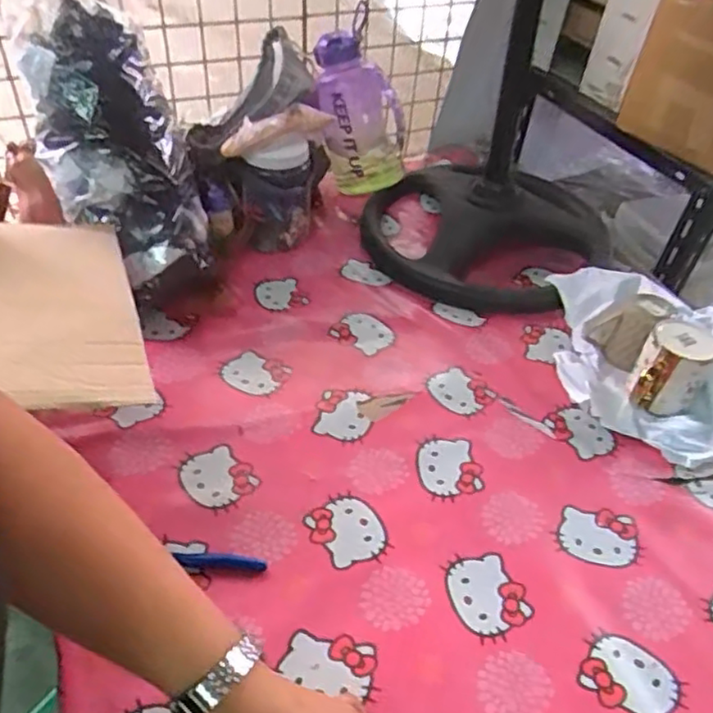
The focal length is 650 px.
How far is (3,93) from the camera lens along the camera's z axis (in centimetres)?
93.6

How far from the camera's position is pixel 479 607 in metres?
0.61

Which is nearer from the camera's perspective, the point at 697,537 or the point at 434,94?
the point at 697,537

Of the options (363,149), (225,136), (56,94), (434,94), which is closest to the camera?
(56,94)

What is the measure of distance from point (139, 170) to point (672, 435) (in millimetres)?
717

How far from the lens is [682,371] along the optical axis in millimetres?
749

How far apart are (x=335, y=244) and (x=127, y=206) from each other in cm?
34.1

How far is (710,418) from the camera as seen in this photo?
77.4 centimetres

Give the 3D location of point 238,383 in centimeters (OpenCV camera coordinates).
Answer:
(-14.7, 3.5, 81.3)

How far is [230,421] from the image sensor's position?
2.506ft

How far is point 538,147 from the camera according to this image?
1.42 m

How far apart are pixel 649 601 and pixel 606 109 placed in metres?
0.81

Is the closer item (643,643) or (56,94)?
(643,643)

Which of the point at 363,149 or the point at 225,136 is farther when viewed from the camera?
the point at 363,149

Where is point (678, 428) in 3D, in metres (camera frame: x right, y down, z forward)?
(0.387, 0.086, 0.769)

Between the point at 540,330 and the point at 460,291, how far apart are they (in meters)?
0.13

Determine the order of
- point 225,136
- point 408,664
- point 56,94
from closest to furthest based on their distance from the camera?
point 408,664 → point 56,94 → point 225,136

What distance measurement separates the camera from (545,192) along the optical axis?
110.9 centimetres

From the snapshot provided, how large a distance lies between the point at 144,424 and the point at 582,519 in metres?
0.50

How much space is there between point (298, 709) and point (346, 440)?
40.2cm

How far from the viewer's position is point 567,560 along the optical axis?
64.8 cm

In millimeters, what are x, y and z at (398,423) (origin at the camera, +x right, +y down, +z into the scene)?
(50, 80, 769)

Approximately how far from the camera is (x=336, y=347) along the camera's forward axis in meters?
0.87
